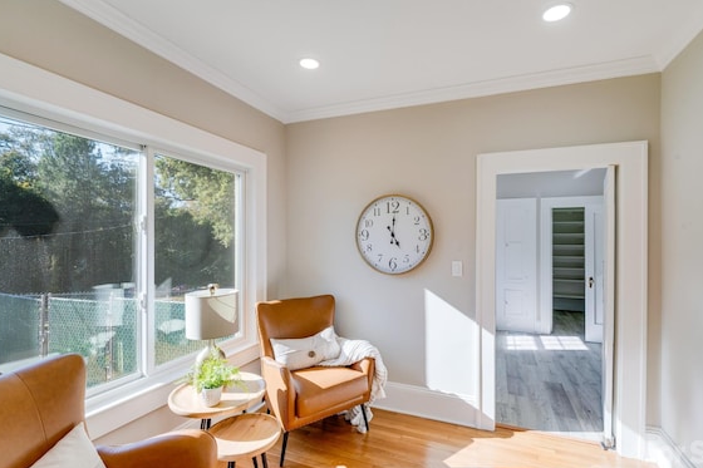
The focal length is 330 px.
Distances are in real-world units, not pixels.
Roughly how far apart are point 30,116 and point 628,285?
3512 mm

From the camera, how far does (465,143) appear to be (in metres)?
2.62

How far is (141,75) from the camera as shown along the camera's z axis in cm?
203

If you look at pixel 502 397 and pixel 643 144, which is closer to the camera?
pixel 643 144

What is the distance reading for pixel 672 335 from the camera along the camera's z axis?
6.29 ft

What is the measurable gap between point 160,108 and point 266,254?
135cm

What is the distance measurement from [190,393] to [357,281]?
1514 mm

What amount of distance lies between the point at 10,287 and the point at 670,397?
11.9 feet

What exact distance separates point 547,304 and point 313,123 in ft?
14.1

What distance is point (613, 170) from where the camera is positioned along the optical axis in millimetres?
2243

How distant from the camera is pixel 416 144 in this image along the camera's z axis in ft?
9.12

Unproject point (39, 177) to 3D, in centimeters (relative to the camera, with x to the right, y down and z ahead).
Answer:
(-151, -27, 172)

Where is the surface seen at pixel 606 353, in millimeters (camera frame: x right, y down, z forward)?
(1829, 854, 2239)

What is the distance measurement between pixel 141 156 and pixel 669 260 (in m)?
3.37

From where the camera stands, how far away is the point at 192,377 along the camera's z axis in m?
1.94

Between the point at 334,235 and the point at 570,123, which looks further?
the point at 334,235

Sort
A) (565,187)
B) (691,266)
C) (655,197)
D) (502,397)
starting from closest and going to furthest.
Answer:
(691,266) < (655,197) < (502,397) < (565,187)

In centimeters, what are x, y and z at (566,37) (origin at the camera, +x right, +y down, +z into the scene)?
(126, -115, 192)

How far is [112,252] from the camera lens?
2.02 metres

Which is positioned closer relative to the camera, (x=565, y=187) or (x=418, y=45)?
(x=418, y=45)

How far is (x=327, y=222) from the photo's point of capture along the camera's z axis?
10.2ft

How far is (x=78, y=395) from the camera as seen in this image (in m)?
1.40

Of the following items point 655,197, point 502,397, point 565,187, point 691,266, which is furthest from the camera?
point 565,187
